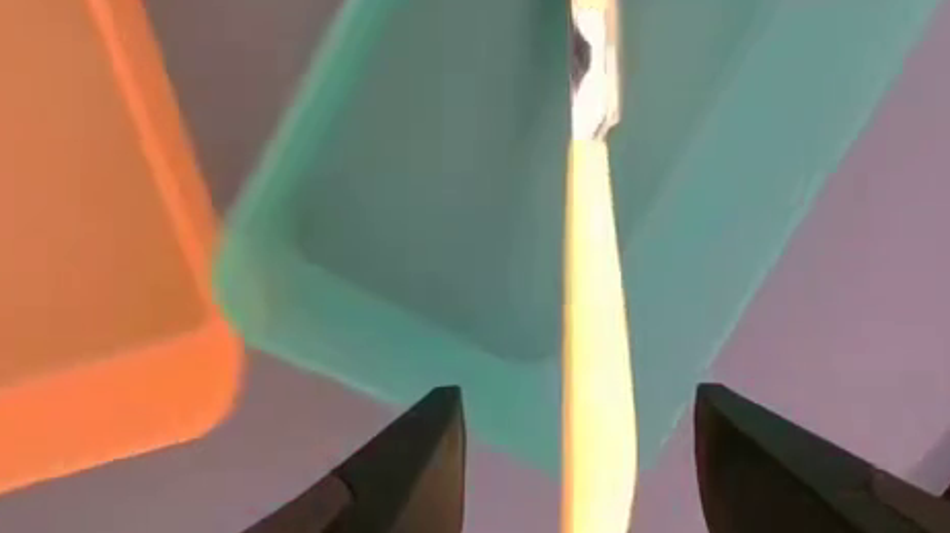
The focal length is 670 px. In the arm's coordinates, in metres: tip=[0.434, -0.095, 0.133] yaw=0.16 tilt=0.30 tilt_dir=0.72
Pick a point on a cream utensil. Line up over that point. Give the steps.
Cream utensil: pixel (593, 334)
Spot straight below the gripper: (437, 287)
Error right in the image ≈ 0.029 m
Error up in the image ≈ -0.002 m
Image right, in the arm's axes = (cos(yaw), sin(yaw)) = (cos(0.16), sin(0.16)) = (0.987, 0.159)
Image up, in the arm's axes = (-sin(yaw), cos(yaw)) = (-0.159, 0.987)
Move = error right × image right + error up × image up = 0.029 × (0.987, 0.159) + (-0.002) × (-0.159, 0.987) = (0.029, 0.003) m
Target = tip + move = (0.434, -0.095) + (0.029, 0.003) = (0.463, -0.092) m
Length of the move = √(0.029² + 0.003²) = 0.029 m
Lined up before moving (within 0.02 m)? 0.029 ≥ 0.02, so no
